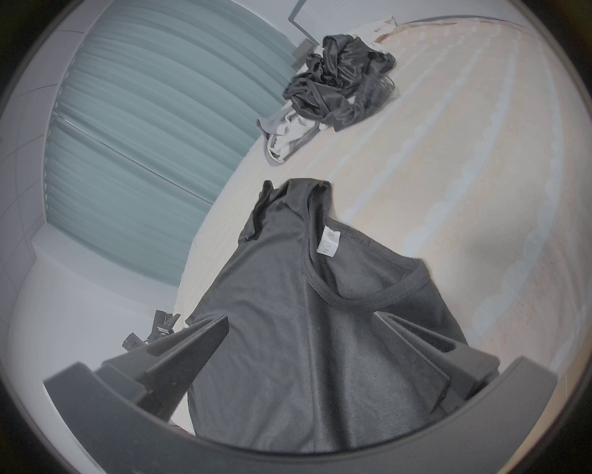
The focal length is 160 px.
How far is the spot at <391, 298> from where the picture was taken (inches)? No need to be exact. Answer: 4 inches
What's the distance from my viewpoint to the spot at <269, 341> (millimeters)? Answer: 176 millimeters
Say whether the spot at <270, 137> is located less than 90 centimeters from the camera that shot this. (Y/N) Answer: Y
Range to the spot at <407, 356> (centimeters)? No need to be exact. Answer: 5 centimeters
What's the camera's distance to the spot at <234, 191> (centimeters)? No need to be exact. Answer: 75 centimeters
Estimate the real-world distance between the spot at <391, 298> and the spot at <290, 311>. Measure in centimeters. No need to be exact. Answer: 11 centimeters
